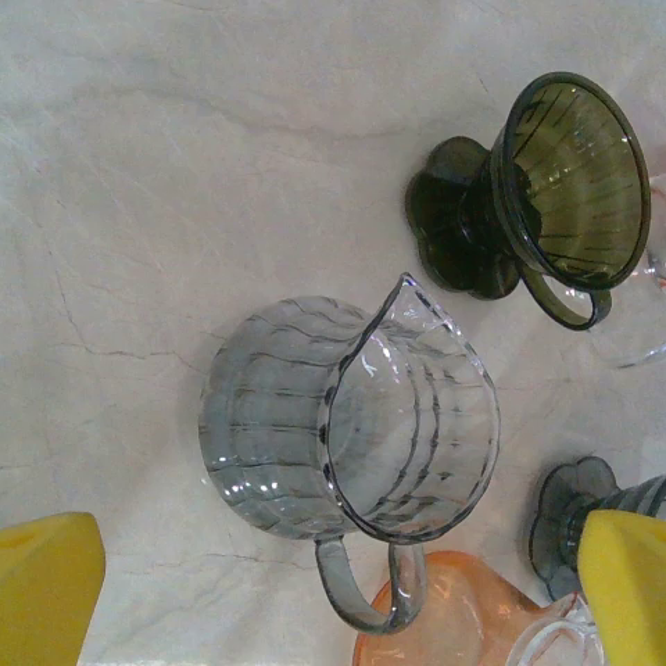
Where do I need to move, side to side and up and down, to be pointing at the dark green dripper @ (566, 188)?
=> 12.8 cm right and 1.4 cm up, roughly.
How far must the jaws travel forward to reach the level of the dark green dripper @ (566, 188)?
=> Estimated 23.9 cm.
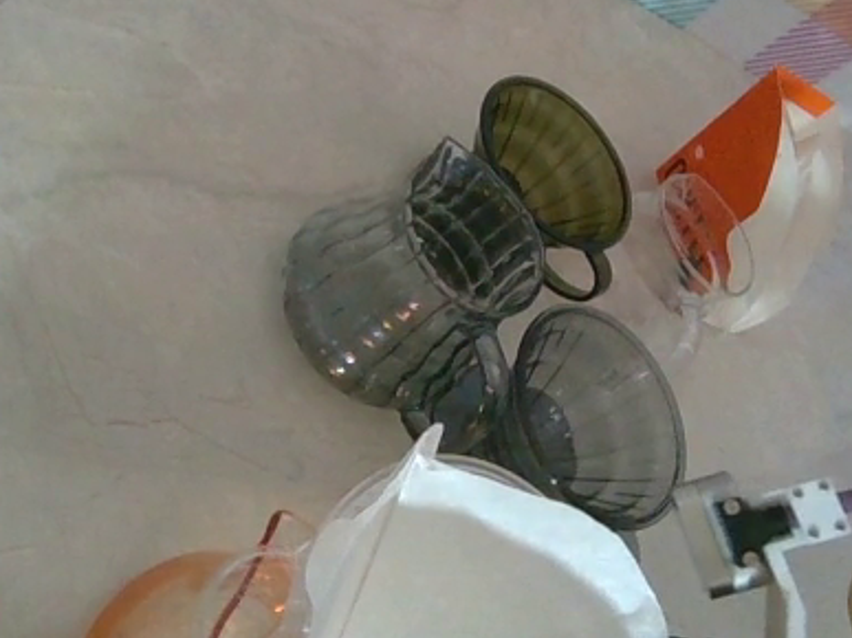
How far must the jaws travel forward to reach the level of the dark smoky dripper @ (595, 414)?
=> Estimated 27.5 cm.
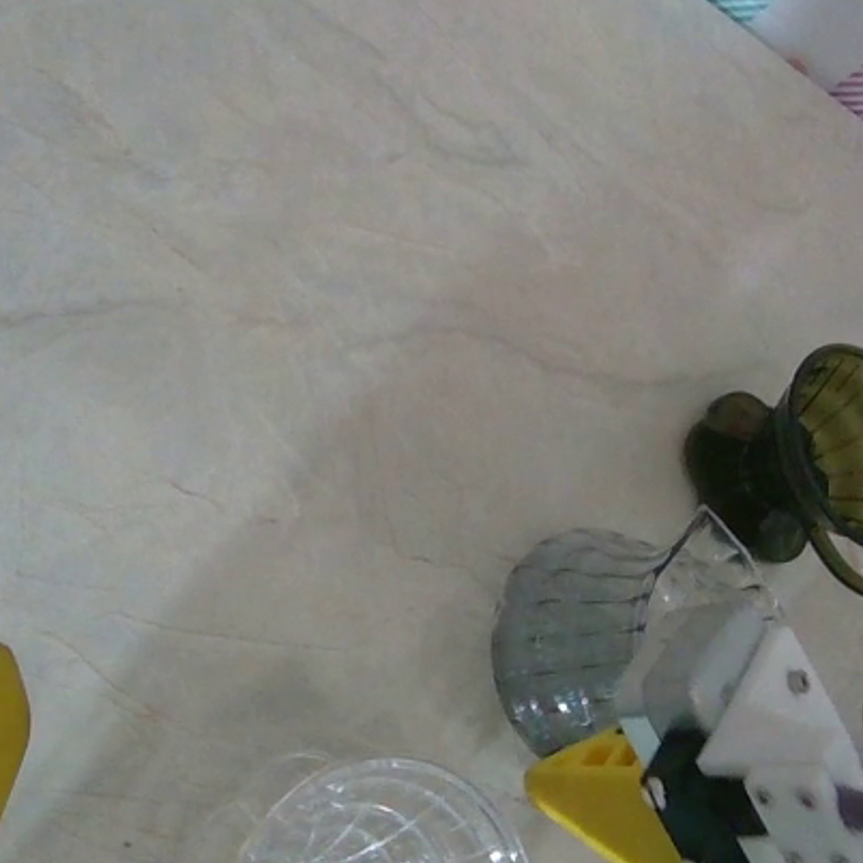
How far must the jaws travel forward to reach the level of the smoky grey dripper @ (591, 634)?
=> Estimated 18.1 cm.
